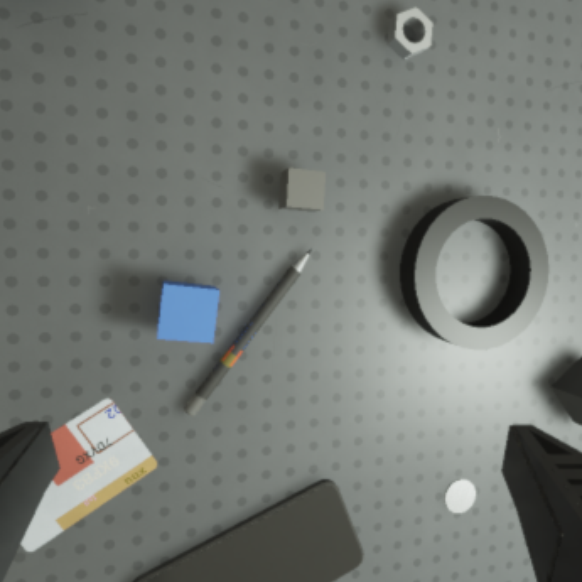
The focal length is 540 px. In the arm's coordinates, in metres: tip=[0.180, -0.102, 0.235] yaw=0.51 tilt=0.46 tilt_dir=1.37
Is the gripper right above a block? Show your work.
Block: at (188, 312)
Going straight down, the gripper lands at: (199, 310)
Offset right in the image: about -0.006 m
Offset up in the image: about -0.001 m
Image right, in the arm's axes = (cos(yaw), sin(yaw)) = (cos(0.51), sin(0.51)) = (0.873, 0.488)
Image up, in the arm's axes = (-sin(yaw), cos(yaw)) = (-0.488, 0.873)
Move = offset right * image right + offset up * image up = -0.006 * (0.873, 0.488) + (-0.001) * (-0.488, 0.873) = (-0.005, -0.004) m
Target = tip + move = (0.180, -0.102) + (-0.005, -0.004) = (0.175, -0.106) m
Distance to move = sqrt((-0.005)^2 + (-0.004)^2) = 0.006 m
Lined up (within 0.02 m)? 0.006 < 0.02, so yes
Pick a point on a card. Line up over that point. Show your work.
Card: at (88, 469)
Going straight down, the gripper lands at: (199, 310)
Offset right in the image: about -0.065 m
Offset up in the image: about -0.098 m
Image right, in the arm's axes = (cos(yaw), sin(yaw)) = (cos(0.51), sin(0.51)) = (0.873, 0.488)
Image up, in the arm's axes = (-sin(yaw), cos(yaw)) = (-0.488, 0.873)
Move = offset right * image right + offset up * image up = -0.065 * (0.873, 0.488) + (-0.098) * (-0.488, 0.873) = (-0.009, -0.117) m
Target = tip + move = (0.180, -0.102) + (-0.009, -0.117) = (0.171, -0.219) m
Distance to move = sqrt((-0.009)^2 + (-0.117)^2) = 0.117 m
Lined up already (within 0.02 m)? 0.117 >= 0.02, so no
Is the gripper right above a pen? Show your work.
Pen: at (245, 336)
Going straight down, the gripper lands at: (199, 310)
Offset right in the image: about 0.029 m
Offset up in the image: about -0.020 m
Image right, in the arm's axes = (cos(yaw), sin(yaw)) = (cos(0.51), sin(0.51)) = (0.873, 0.488)
Image up, in the arm's axes = (-sin(yaw), cos(yaw)) = (-0.488, 0.873)
Move = offset right * image right + offset up * image up = 0.029 * (0.873, 0.488) + (-0.020) * (-0.488, 0.873) = (0.035, -0.003) m
Target = tip + move = (0.180, -0.102) + (0.035, -0.003) = (0.215, -0.105) m
Distance to move = sqrt(0.035^2 + (-0.003)^2) = 0.035 m
Lined up (within 0.02 m)? 0.035 >= 0.02, so no
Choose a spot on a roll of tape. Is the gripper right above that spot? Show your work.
Roll of tape: at (520, 272)
Going straight down, the gripper lands at: (199, 310)
Offset right in the image: about 0.230 m
Offset up in the image: about 0.018 m
Image right, in the arm's axes = (cos(yaw), sin(yaw)) = (cos(0.51), sin(0.51)) = (0.873, 0.488)
Image up, in the arm's axes = (-sin(yaw), cos(yaw)) = (-0.488, 0.873)
Move = offset right * image right + offset up * image up = 0.230 * (0.873, 0.488) + 0.018 * (-0.488, 0.873) = (0.192, 0.128) m
Target = tip + move = (0.180, -0.102) + (0.192, 0.128) = (0.372, 0.026) m
Distance to move = sqrt(0.192^2 + 0.128^2) = 0.231 m
Lined up (within 0.02 m)? 0.231 >= 0.02, so no
